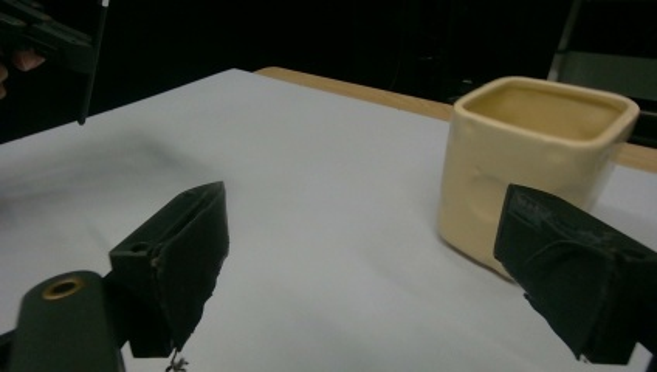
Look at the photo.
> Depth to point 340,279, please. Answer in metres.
0.245
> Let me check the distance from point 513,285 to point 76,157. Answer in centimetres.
50.6
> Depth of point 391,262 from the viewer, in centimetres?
25.4
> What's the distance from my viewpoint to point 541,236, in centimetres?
7.7
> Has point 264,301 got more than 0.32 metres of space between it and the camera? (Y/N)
N.
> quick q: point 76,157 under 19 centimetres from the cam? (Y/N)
N.
